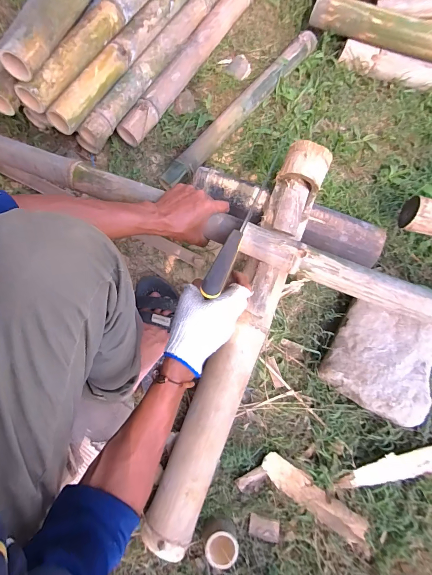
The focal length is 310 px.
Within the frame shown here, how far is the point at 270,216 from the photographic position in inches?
25.31

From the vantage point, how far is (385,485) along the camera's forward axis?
1.947ft

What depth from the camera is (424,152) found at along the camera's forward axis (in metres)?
0.89

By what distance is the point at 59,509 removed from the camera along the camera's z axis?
317 millimetres

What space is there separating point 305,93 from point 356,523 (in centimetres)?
100.6

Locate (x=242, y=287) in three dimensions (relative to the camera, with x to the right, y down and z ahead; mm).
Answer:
(34, 0, 460)

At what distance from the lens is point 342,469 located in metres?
0.61

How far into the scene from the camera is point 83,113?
655 mm

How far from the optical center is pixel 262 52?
93.6 centimetres

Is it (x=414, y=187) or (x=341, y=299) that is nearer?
(x=341, y=299)

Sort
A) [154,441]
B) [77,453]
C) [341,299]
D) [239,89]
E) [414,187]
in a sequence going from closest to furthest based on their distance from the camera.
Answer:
[154,441]
[77,453]
[341,299]
[414,187]
[239,89]

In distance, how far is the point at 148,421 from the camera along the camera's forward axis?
0.37 metres

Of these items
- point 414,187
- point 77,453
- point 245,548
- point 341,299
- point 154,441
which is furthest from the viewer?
point 414,187

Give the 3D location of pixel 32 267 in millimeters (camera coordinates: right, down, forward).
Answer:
(-146, -16, 234)

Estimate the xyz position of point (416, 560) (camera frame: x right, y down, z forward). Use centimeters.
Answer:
(34.0, 47.0, 56.5)

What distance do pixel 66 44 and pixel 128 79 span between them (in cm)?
15.3

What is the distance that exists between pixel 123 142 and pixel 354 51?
2.210 ft

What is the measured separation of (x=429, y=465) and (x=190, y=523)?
1.465 feet

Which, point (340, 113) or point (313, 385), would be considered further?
point (340, 113)

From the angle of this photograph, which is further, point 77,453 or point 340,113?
point 340,113

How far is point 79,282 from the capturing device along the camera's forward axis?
257 mm

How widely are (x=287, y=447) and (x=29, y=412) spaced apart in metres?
0.54

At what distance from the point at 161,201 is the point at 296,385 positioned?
1.573 ft
